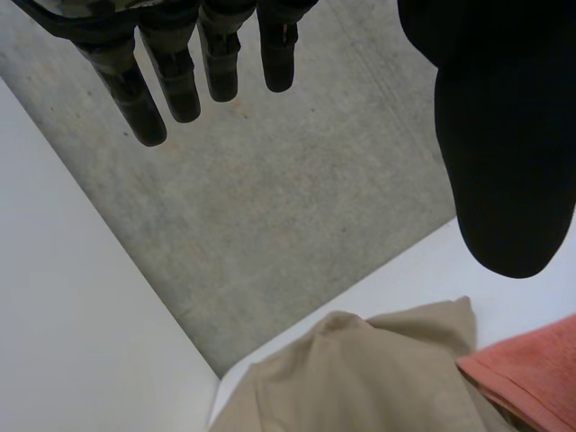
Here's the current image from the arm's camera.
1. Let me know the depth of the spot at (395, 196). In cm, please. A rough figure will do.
67 cm
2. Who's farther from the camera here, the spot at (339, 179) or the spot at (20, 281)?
the spot at (339, 179)
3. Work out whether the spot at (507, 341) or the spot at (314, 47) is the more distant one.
the spot at (314, 47)
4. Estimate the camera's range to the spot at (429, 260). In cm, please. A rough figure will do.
57 cm
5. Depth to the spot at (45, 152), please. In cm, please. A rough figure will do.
59 cm
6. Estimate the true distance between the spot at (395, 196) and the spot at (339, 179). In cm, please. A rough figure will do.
11 cm
